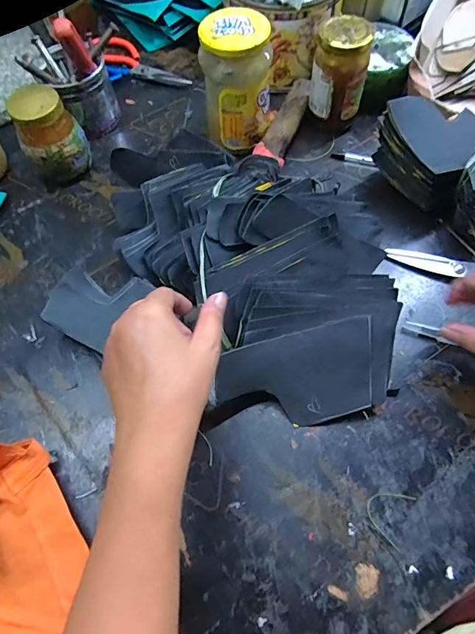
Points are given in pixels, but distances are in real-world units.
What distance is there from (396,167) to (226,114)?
0.20 meters

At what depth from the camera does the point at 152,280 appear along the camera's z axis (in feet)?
1.41

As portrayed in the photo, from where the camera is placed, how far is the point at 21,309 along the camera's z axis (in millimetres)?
446

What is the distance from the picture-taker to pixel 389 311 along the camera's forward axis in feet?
1.23

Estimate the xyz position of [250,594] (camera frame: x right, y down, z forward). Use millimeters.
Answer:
(10, 208, 317)

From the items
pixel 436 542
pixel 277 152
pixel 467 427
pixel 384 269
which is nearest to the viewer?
pixel 436 542

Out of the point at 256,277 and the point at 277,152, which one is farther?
the point at 277,152

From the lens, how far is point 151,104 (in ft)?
1.93

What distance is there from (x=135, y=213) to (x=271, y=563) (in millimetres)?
362

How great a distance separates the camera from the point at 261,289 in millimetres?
380

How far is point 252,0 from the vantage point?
1.686 feet

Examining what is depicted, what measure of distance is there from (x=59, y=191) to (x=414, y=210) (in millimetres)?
419

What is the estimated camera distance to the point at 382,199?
0.50 m

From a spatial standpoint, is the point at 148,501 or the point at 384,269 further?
the point at 384,269

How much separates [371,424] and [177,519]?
0.19m

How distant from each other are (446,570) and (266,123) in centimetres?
48.0

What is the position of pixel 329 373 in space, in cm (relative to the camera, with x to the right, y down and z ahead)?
(8.1, 5.0, 37.3)

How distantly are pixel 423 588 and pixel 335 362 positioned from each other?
0.18m

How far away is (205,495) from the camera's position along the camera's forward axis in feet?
1.16

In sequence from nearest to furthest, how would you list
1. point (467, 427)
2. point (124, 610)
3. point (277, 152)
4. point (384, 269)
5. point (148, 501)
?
point (124, 610)
point (148, 501)
point (467, 427)
point (384, 269)
point (277, 152)

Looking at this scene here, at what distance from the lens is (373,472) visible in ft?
1.15

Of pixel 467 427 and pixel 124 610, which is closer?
pixel 124 610

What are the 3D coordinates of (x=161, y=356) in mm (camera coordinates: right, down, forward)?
(-52, 27, 289)
